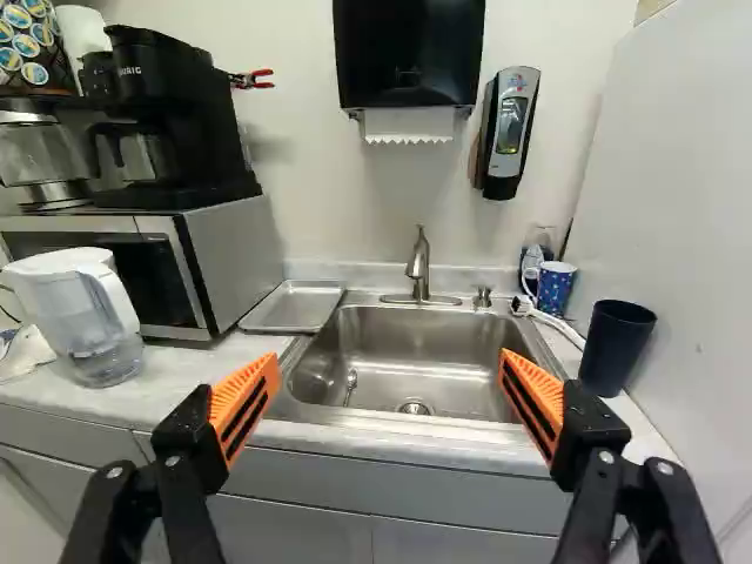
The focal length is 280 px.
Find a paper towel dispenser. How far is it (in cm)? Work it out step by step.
Pixel: (408, 53)
Edge pixels: (336, 55), (481, 55)
Size in the image = 481 - 336 = 145 px
Actual size ≈ 28.6 cm
Distance = focal length × actual size / size in the image = 280 × 28.6 / 145 = 55.2 cm
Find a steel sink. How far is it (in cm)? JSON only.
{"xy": [411, 354], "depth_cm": 90.0}
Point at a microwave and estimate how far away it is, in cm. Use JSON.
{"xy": [236, 260], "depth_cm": 72.3}
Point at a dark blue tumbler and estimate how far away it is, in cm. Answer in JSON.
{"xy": [617, 346], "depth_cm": 47.2}
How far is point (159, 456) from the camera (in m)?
0.101
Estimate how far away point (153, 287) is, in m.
0.612
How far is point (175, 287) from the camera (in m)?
0.605
